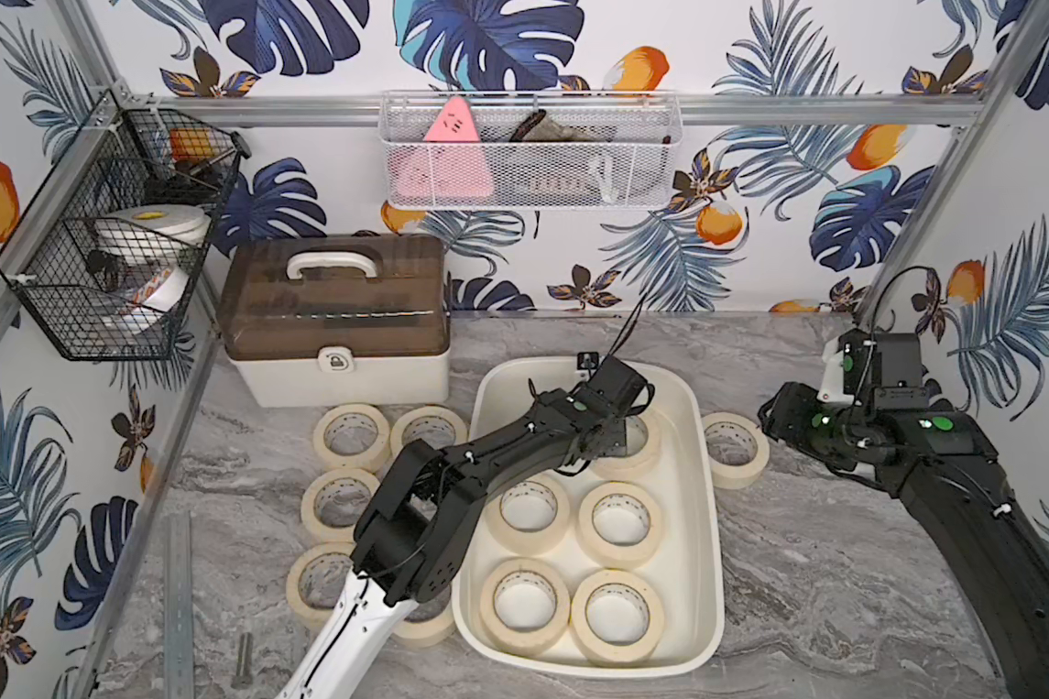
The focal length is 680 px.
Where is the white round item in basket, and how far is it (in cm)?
(147, 233), 80.6 cm
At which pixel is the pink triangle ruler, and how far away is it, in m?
(449, 164), 0.885 m
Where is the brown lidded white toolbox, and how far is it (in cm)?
(318, 322), 98.4 cm
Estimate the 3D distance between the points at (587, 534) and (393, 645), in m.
0.290
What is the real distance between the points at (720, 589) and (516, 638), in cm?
25.4
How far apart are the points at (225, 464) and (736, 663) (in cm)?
77.2
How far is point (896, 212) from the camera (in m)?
1.093
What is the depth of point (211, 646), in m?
0.871
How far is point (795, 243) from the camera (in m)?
1.147
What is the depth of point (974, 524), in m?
0.502
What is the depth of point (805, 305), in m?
1.252
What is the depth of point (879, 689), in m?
0.834
